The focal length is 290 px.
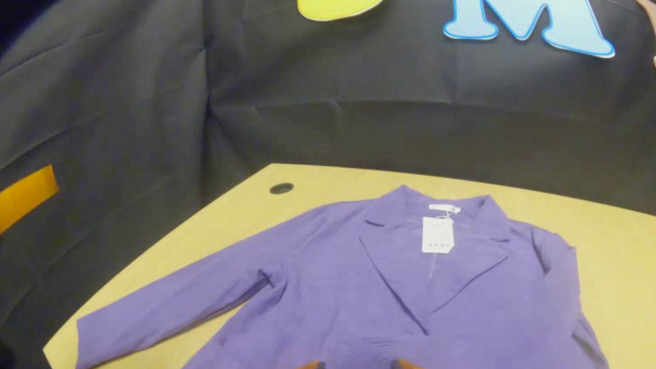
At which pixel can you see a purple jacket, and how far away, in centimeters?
[415, 308], 25.7 centimeters

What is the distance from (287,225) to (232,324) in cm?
22.3

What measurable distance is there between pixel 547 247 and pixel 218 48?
3.515 feet

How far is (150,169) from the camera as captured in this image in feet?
2.916

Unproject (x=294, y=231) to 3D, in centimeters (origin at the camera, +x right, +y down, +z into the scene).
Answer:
(-5.4, 8.2, 43.7)

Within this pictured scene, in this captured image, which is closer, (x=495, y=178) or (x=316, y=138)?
(x=495, y=178)

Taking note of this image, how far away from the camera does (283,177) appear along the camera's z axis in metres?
0.681

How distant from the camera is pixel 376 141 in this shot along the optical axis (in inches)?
26.72

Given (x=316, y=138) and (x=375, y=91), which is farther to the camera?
(x=316, y=138)

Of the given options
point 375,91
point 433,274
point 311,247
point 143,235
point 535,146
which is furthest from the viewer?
point 143,235

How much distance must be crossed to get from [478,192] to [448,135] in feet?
0.514

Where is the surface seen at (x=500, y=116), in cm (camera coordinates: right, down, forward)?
(33.9, -17.6, 48.8)

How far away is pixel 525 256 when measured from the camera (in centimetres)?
30.6

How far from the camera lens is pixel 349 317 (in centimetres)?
25.4

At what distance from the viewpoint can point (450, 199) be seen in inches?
18.68

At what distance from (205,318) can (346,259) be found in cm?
19.9

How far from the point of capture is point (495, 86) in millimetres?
471

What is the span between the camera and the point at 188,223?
518 millimetres
